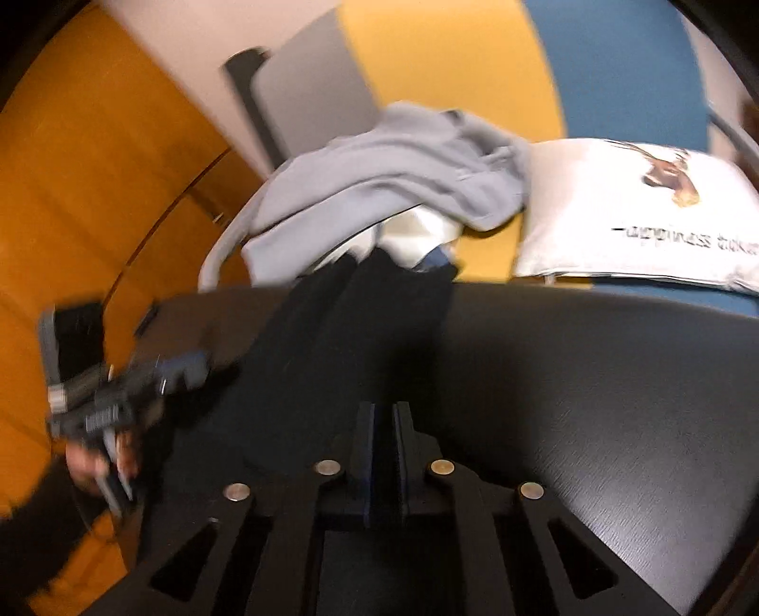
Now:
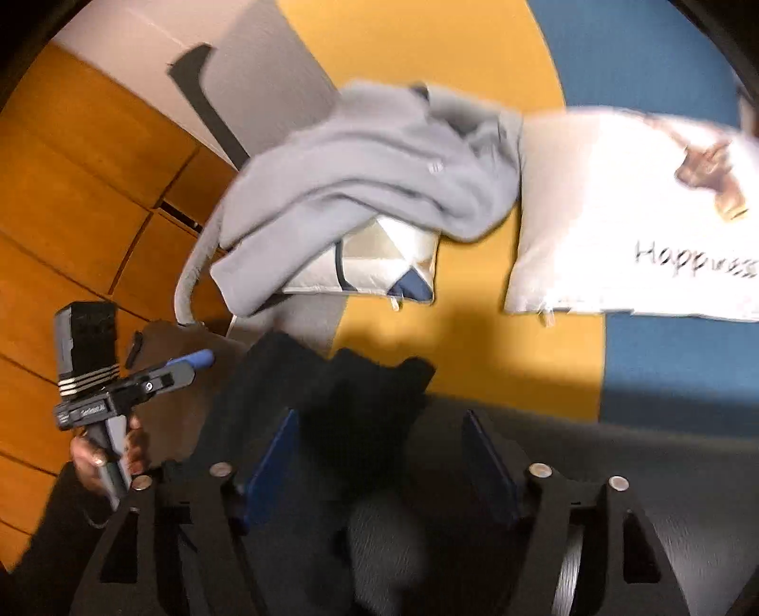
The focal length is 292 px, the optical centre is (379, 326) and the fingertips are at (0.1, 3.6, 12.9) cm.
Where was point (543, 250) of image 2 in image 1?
[544, 229]
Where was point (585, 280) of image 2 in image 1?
[575, 249]
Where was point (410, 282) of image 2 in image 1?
[436, 257]
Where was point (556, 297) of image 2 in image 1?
[554, 262]
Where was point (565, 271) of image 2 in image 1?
[561, 242]
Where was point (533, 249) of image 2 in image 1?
[537, 229]
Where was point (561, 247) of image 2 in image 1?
[558, 227]
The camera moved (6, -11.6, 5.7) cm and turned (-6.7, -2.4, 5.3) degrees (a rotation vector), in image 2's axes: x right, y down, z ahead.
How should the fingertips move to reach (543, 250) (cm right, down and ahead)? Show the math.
In image 1: (544, 229)
Lens distortion: too large to triangulate
Estimated depth ~ 25.8 cm
Right of the camera ~ 16.8 cm
Down from the camera ~ -7.9 cm
Offset = (right, down, depth) - fingertips = (16.8, -7.9, 25.8) - (0.1, 3.6, 12.9) = (16.7, -11.5, 12.9) cm
Would the fingertips close on that exact spot? no
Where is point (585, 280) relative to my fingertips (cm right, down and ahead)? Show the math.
In image 1: (575, 249)
Lens distortion: too large to triangulate
Estimated depth ~ 23.6 cm
Right of the camera ~ 20.6 cm
Down from the camera ~ -4.7 cm
Offset = (right, down, depth) - fingertips = (20.6, -4.7, 23.6) - (0.1, 3.6, 12.9) = (20.5, -8.3, 10.7) cm
Would the fingertips close on that exact spot? no
